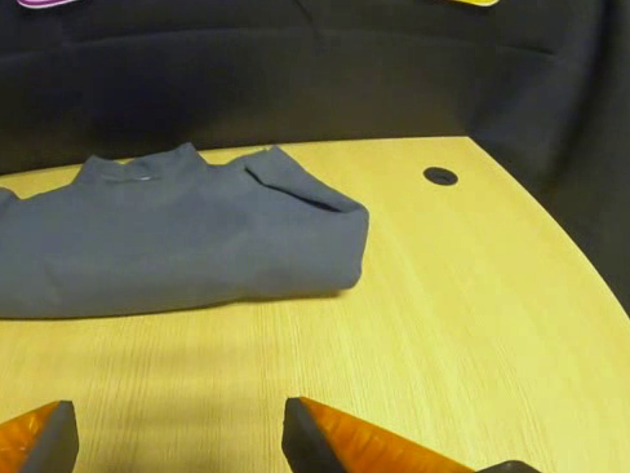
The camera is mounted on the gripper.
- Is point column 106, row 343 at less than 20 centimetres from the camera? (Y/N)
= N.
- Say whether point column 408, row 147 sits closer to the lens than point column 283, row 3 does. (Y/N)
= N.
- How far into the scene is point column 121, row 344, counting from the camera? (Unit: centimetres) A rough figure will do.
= 35
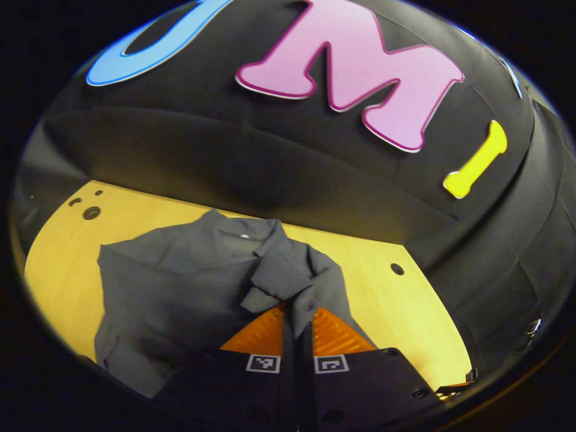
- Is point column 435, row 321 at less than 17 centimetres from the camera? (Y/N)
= N.
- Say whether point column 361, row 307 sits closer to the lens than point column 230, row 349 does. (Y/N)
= N.
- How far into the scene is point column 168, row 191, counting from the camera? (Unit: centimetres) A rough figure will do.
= 39
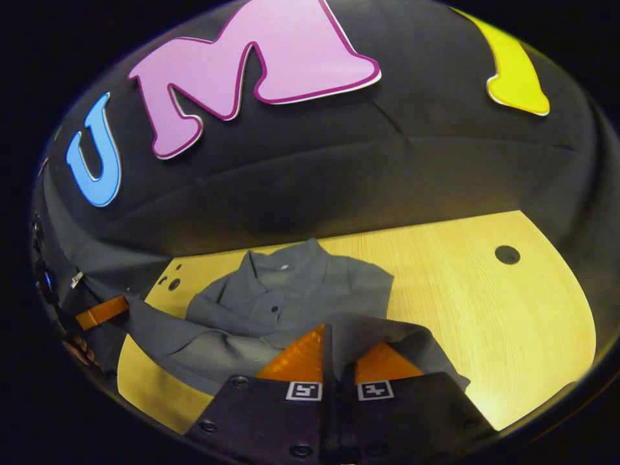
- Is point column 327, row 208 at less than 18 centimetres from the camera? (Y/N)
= N.
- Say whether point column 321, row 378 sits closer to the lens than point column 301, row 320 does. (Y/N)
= Y.
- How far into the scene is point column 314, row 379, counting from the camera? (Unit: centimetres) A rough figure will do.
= 7
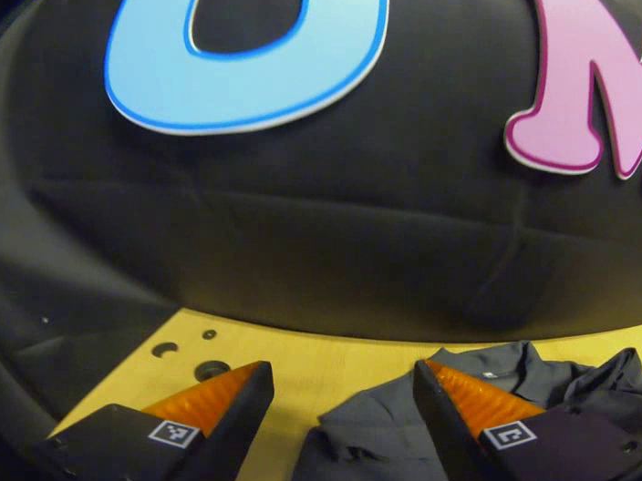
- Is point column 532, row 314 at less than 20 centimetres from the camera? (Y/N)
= N.
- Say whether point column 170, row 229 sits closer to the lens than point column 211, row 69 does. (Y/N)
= N.
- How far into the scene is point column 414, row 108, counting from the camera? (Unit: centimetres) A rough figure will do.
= 20
